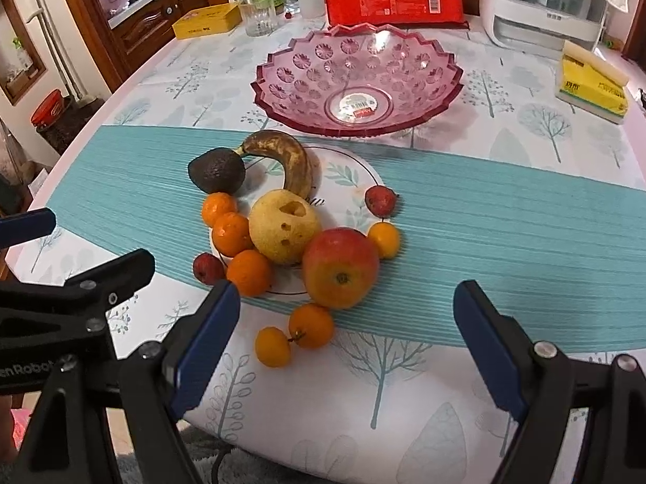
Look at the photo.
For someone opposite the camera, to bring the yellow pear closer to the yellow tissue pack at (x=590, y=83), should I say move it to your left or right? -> left
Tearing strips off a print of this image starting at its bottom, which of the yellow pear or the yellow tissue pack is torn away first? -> the yellow pear
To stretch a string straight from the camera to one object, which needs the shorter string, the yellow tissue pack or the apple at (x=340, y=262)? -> the apple
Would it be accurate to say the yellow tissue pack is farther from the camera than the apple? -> yes
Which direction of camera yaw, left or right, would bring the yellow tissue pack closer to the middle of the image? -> right
